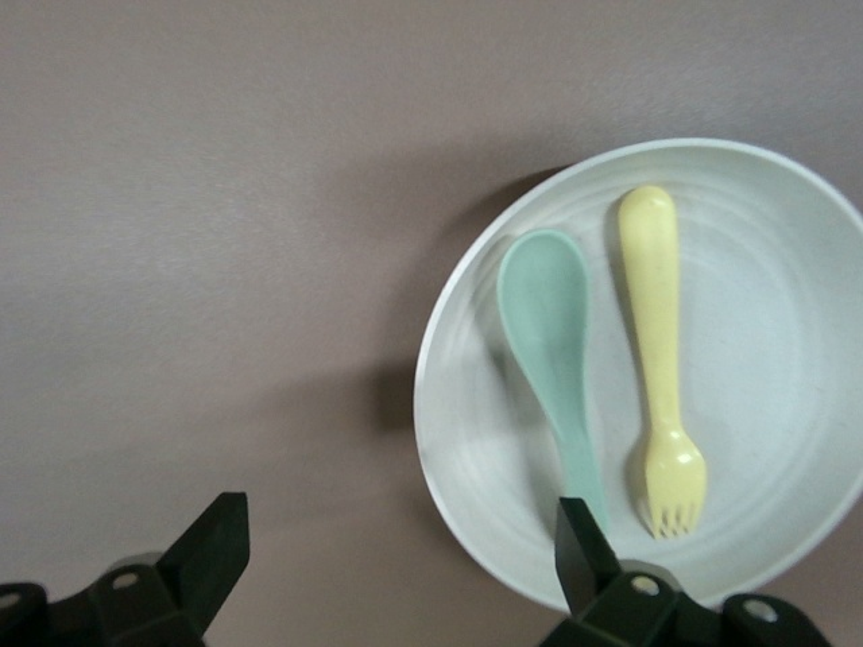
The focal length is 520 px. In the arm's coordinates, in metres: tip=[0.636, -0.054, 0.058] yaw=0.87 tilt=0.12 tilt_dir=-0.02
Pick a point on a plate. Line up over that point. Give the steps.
Plate: pixel (771, 236)
Where the gripper would land: (400, 444)
Error right in the image ≈ 0.158 m
Error up in the image ≈ 0.086 m
Image right, in the arm's axes = (cos(yaw), sin(yaw)) = (cos(0.87), sin(0.87)) = (0.645, 0.764)
Image up, in the arm's axes = (-sin(yaw), cos(yaw)) = (-0.764, 0.645)
Move = error right × image right + error up × image up = 0.158 × (0.645, 0.764) + 0.086 × (-0.764, 0.645) = (0.036, 0.176) m
Goal = tip + move = (0.636, -0.054) + (0.036, 0.176) = (0.672, 0.122) m
Distance to move = √(0.036² + 0.176²) = 0.180 m
Lined up to begin with (within 0.02 m)? 0.180 ≥ 0.02, so no
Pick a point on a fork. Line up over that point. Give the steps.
Fork: pixel (676, 468)
Where the gripper would land: (400, 444)
Error right in the image ≈ 0.120 m
Error up in the image ≈ -0.013 m
Image right, in the arm's axes = (cos(yaw), sin(yaw)) = (cos(0.87), sin(0.87)) = (0.645, 0.764)
Image up, in the arm's axes = (-sin(yaw), cos(yaw)) = (-0.764, 0.645)
Move = error right × image right + error up × image up = 0.120 × (0.645, 0.764) + (-0.013) × (-0.764, 0.645) = (0.087, 0.083) m
Goal = tip + move = (0.636, -0.054) + (0.087, 0.083) = (0.723, 0.029) m
Distance to move = √(0.087² + 0.083²) = 0.120 m
Lined up to begin with (within 0.02 m)? 0.120 ≥ 0.02, so no
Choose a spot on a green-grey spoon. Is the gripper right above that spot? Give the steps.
Green-grey spoon: pixel (544, 272)
Where the gripper would land: (400, 444)
Error right in the image ≈ 0.057 m
Error up in the image ≈ 0.075 m
Image right, in the arm's axes = (cos(yaw), sin(yaw)) = (cos(0.87), sin(0.87)) = (0.645, 0.764)
Image up, in the arm's axes = (-sin(yaw), cos(yaw)) = (-0.764, 0.645)
Move = error right × image right + error up × image up = 0.057 × (0.645, 0.764) + 0.075 × (-0.764, 0.645) = (-0.021, 0.092) m
Goal = tip + move = (0.636, -0.054) + (-0.021, 0.092) = (0.615, 0.038) m
Distance to move = √((-0.021)² + 0.092²) = 0.094 m
Lined up (within 0.02 m)? 0.094 ≥ 0.02, so no
